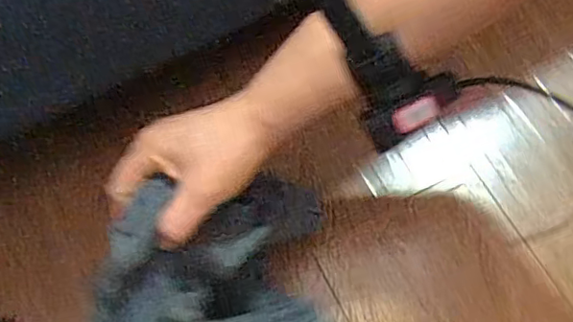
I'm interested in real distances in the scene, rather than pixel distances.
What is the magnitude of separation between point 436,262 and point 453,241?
0.98 inches

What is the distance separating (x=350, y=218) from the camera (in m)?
0.515

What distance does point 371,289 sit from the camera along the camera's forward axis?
492 mm

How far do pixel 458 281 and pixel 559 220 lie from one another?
10.6 cm

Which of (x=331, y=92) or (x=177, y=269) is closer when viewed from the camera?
(x=331, y=92)

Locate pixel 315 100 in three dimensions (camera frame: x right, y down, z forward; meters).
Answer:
(0.018, -0.038, 0.365)

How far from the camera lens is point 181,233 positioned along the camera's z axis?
0.371 m

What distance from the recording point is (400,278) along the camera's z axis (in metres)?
0.493

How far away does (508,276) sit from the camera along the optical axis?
480 mm

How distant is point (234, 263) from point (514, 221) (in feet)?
0.835

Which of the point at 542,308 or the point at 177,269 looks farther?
the point at 542,308

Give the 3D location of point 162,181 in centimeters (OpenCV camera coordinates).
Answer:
(-8.1, 1.4, 38.7)

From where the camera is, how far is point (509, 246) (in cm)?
49.1

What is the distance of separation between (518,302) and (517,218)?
0.250 ft

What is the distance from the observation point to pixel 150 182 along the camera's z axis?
15.30 inches

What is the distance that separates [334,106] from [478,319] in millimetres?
230

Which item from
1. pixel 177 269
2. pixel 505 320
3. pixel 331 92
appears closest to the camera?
pixel 331 92

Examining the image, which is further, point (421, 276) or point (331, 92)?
point (421, 276)

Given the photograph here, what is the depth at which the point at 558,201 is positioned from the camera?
503 mm

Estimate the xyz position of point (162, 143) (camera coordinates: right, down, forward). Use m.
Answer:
(-0.080, -0.011, 0.381)

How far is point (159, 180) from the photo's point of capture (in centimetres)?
38.9

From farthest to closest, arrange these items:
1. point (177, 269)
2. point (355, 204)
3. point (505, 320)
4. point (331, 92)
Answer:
point (355, 204), point (505, 320), point (177, 269), point (331, 92)
